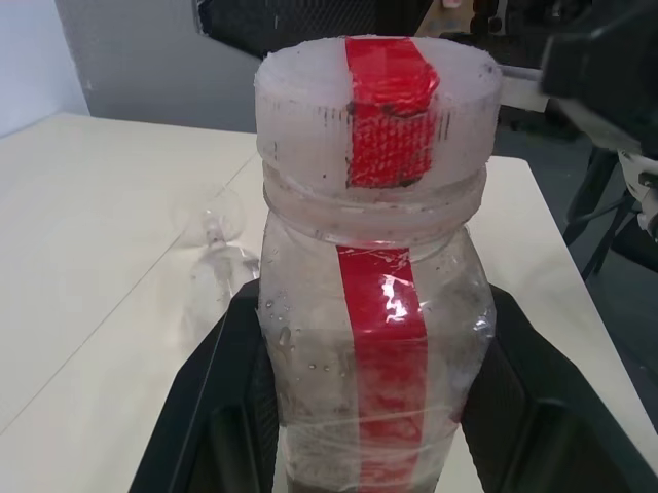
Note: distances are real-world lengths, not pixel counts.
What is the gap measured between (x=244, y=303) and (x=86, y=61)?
2.939ft

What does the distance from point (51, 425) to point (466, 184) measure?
11.69 inches

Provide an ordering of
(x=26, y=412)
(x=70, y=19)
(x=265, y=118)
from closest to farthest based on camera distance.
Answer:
(x=265, y=118), (x=26, y=412), (x=70, y=19)

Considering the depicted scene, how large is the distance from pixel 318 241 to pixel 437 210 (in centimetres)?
1.9

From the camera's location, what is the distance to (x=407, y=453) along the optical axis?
0.07 m

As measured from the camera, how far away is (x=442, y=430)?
74mm

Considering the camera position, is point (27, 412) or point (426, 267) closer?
point (426, 267)

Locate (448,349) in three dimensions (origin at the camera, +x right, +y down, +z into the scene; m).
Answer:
(0.018, 0.016, 0.063)

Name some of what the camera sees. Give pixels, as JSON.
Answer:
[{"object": "wine glass", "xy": [211, 230]}]

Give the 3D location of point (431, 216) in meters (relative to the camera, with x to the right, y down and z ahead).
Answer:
(0.015, -0.005, 0.060)

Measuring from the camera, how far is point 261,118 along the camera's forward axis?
2.37 inches

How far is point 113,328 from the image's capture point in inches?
12.43

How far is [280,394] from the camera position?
7.1cm

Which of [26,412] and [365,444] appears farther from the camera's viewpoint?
[26,412]

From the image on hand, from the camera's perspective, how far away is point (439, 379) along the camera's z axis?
65 mm

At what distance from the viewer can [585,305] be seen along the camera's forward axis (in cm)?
35.3

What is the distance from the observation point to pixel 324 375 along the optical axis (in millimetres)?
65

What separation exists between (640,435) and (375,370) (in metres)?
0.29
